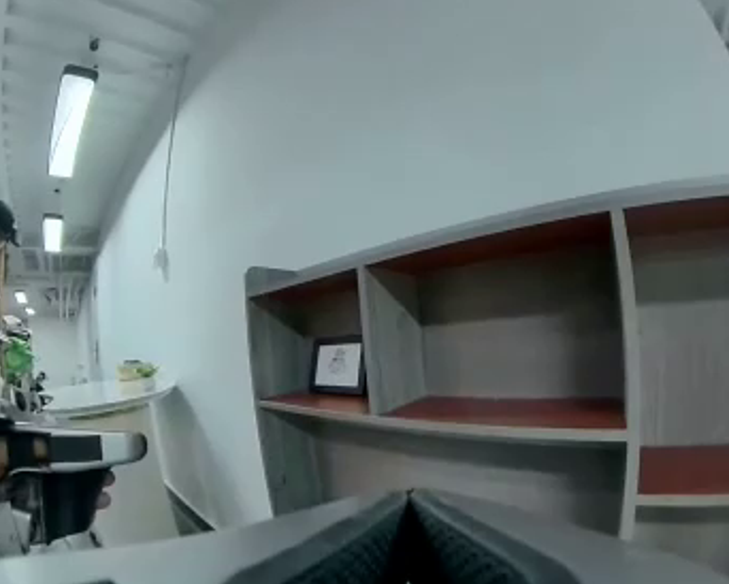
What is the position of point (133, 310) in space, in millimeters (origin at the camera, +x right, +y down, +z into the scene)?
(-1620, 86, 2053)

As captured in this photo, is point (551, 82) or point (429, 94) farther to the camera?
point (429, 94)

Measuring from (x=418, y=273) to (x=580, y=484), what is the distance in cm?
41.0

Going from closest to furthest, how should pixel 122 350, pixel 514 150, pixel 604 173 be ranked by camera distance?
pixel 604 173 → pixel 514 150 → pixel 122 350

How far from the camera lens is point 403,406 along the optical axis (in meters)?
0.455

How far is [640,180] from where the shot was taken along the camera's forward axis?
341 millimetres

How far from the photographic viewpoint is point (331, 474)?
668 mm

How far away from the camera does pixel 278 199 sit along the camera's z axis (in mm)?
874

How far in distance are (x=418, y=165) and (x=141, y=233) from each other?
2.071 metres

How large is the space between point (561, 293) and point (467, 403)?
205mm

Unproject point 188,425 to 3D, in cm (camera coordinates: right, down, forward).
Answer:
(-82.4, 58.5, 133.1)

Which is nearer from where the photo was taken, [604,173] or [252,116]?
[604,173]

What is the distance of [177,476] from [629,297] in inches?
82.25

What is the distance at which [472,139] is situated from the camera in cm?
51.2

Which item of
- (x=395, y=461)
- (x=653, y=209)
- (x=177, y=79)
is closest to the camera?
(x=653, y=209)

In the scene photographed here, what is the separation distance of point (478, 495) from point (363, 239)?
522mm

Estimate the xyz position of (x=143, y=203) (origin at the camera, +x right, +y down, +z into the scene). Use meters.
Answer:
(-1.463, -0.611, 1.967)

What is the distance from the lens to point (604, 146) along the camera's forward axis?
37.4 cm

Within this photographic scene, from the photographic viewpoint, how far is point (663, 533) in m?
0.250

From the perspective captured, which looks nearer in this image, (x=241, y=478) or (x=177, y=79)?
(x=241, y=478)

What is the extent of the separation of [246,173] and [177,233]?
651 mm

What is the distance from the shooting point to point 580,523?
0.325 metres

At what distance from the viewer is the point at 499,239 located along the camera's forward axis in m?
0.351
